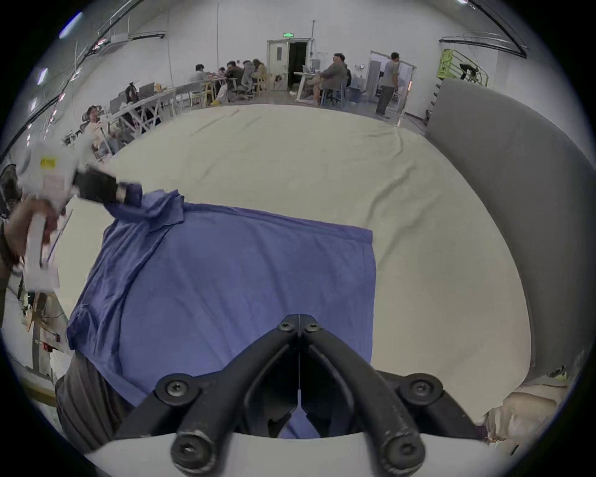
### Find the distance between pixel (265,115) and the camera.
Pixel (265,115) sits about 767 mm away.

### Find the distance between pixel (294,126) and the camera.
The depth is 651 mm.

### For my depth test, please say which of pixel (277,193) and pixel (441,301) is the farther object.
Pixel (277,193) is further away.

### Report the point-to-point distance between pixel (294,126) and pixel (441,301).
Straight line: 766 mm.

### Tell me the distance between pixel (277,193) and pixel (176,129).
They're about 874 mm apart.

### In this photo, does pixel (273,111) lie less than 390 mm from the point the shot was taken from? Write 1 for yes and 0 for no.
0

